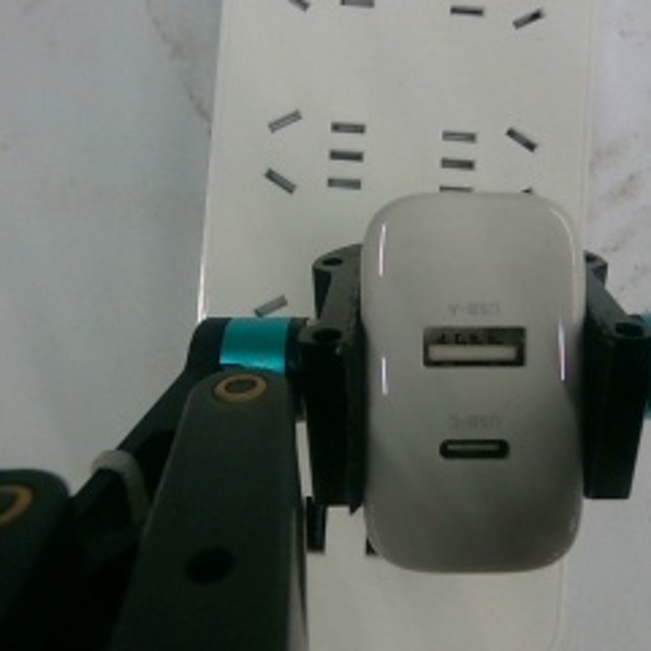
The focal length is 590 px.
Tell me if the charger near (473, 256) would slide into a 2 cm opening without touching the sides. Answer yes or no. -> no
